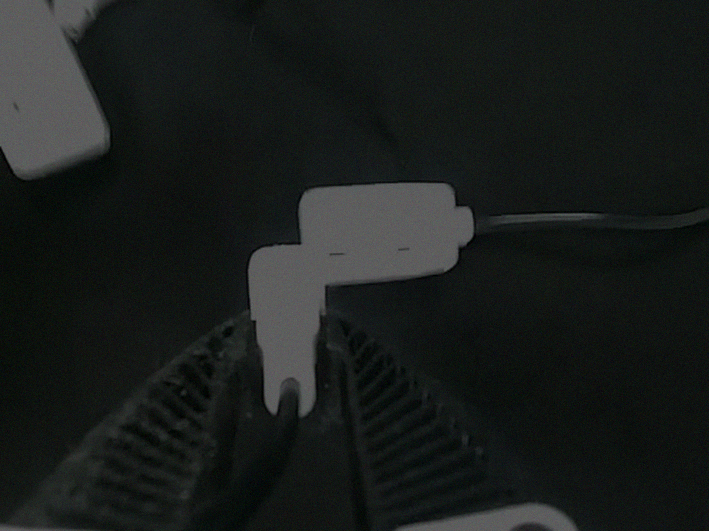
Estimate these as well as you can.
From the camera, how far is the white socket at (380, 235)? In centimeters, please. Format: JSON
{"result_cm": 20.3}
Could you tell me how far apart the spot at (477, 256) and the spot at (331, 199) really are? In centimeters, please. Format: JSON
{"result_cm": 6.2}
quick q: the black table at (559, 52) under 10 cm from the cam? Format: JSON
{"result": false}
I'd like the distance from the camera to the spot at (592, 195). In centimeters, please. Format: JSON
{"result_cm": 24.3}
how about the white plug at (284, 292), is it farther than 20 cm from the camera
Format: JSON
{"result": false}
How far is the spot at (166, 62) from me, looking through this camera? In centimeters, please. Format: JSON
{"result_cm": 21.6}
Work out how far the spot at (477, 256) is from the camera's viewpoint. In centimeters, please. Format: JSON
{"result_cm": 23.5}
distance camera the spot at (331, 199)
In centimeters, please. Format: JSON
{"result_cm": 20.5}
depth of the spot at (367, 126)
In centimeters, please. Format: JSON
{"result_cm": 22.8}
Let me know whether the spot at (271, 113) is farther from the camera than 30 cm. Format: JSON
{"result": false}
